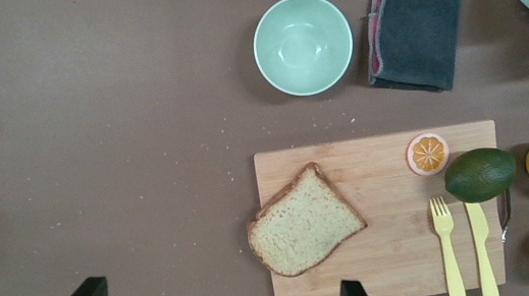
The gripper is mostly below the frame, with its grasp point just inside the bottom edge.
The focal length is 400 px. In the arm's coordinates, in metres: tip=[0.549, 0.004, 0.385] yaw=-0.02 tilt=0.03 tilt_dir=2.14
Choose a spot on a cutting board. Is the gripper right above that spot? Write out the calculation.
Cutting board: pixel (391, 256)
Going straight down, the gripper lands at: (246, 162)
Error right in the picture ~ 0.203 m
Error up in the picture ~ -0.134 m
Picture right, in the arm's axes = (cos(yaw), sin(yaw)) = (cos(-0.02), sin(-0.02)) = (1.000, -0.020)
Picture up, in the arm's axes = (-sin(yaw), cos(yaw)) = (0.020, 1.000)
Move = error right * picture right + error up * picture up = 0.203 * (1.000, -0.020) + (-0.134) * (0.020, 1.000) = (0.200, -0.138) m
New position = tip + move = (0.549, 0.004) + (0.200, -0.138) = (0.749, -0.134) m
Distance to move = sqrt(0.200**2 + (-0.138)**2) = 0.243 m
Lined up (within 0.02 m)? 0.243 >= 0.02, so no
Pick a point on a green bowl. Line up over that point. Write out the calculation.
Green bowl: pixel (304, 38)
Going straight down, the gripper lands at: (246, 162)
Error right in the picture ~ 0.077 m
Error up in the picture ~ 0.166 m
Picture right, in the arm's axes = (cos(yaw), sin(yaw)) = (cos(-0.02), sin(-0.02)) = (1.000, -0.020)
Picture up, in the arm's axes = (-sin(yaw), cos(yaw)) = (0.020, 1.000)
Move = error right * picture right + error up * picture up = 0.077 * (1.000, -0.020) + 0.166 * (0.020, 1.000) = (0.080, 0.164) m
New position = tip + move = (0.549, 0.004) + (0.080, 0.164) = (0.629, 0.168) m
Distance to move = sqrt(0.080**2 + 0.164**2) = 0.182 m
Lined up already (within 0.02 m)? 0.182 >= 0.02, so no
